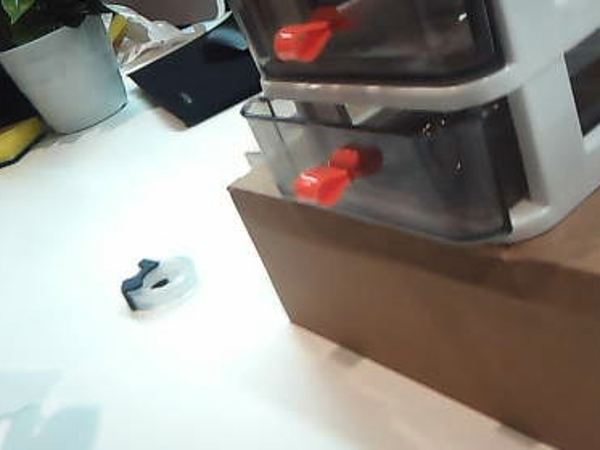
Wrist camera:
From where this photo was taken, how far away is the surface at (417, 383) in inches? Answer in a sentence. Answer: The camera is separated from the surface at (417, 383) by 13.1 inches.
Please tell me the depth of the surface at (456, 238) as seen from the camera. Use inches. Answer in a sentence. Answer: From the viewpoint of this photo, the surface at (456, 238) is 9.4 inches away.
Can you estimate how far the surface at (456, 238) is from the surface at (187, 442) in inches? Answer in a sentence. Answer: The surface at (456, 238) lies at a distance from the surface at (187, 442) of about 7.5 inches.
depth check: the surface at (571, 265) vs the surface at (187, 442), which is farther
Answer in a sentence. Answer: From the camera's viewpoint, the farther of the surface at (571, 265) and the surface at (187, 442) is the surface at (187, 442).
